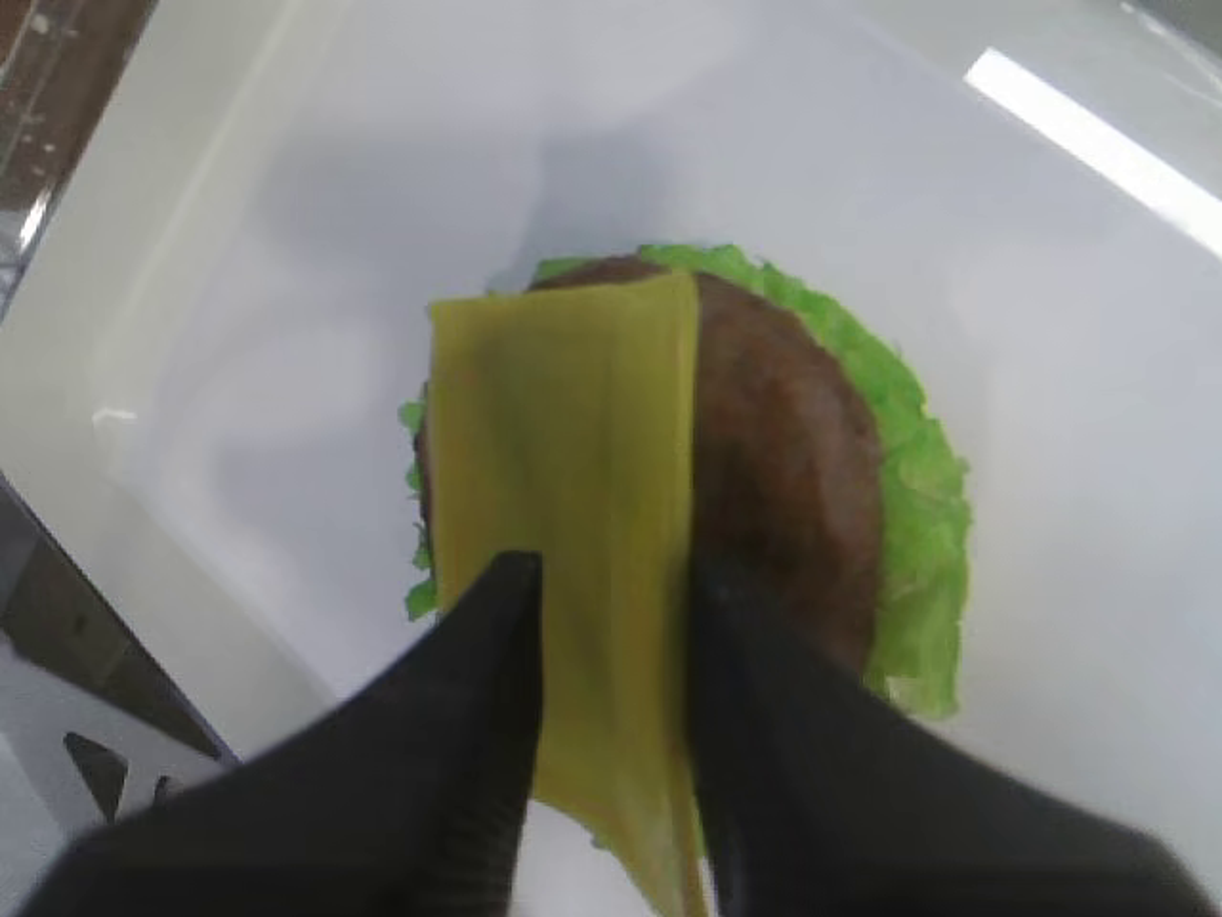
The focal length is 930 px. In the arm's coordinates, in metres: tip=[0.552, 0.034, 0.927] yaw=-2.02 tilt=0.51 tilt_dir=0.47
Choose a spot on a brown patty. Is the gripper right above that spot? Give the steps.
Brown patty: pixel (783, 478)
Going straight down, the gripper lands at: (634, 607)
Offset right in the image: about 0.014 m
Offset up in the image: about 0.015 m
Image right, in the arm's axes = (cos(yaw), sin(yaw)) = (cos(-2.02), sin(-2.02)) = (-0.434, -0.901)
Image up, in the arm's axes = (-sin(yaw), cos(yaw)) = (0.901, -0.434)
Move = offset right * image right + offset up * image up = 0.014 * (-0.434, -0.901) + 0.015 * (0.901, -0.434) = (0.007, -0.019) m
New position = tip + move = (0.552, 0.034) + (0.007, -0.019) = (0.559, 0.015) m
Distance to move = sqrt(0.007^2 + (-0.019)^2) = 0.02025 m
Lined up (within 0.02 m)? 0.02025 >= 0.02, so no
